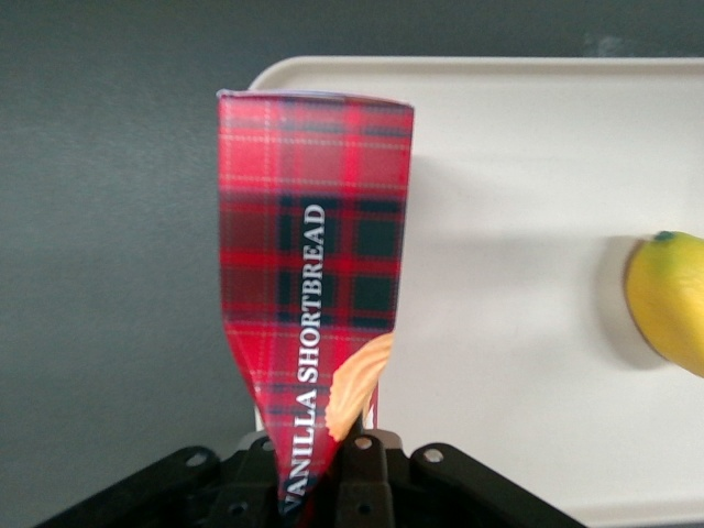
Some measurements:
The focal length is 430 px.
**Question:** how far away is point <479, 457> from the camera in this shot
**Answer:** 251 mm

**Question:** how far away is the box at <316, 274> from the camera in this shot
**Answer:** 93 mm

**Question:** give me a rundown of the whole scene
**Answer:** A black gripper at the bottom of the frame is holding a red tartan package labelled vanilla shortbread. Behind it is a white tray on a dark grey surface, with a yellow, lemon-like fruit at the right edge.

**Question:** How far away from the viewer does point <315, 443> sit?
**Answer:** 99 mm

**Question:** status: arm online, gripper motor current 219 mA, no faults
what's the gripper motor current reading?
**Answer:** The gripper motor current is 219 mA.

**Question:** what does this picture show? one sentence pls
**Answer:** A black gripper holds a red plaid shortbread package over a dark surface and a white tray with a yellow fruit on it.

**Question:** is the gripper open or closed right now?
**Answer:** It's closed around the lower end of a red tartan package.

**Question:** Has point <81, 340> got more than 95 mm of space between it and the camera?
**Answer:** yes

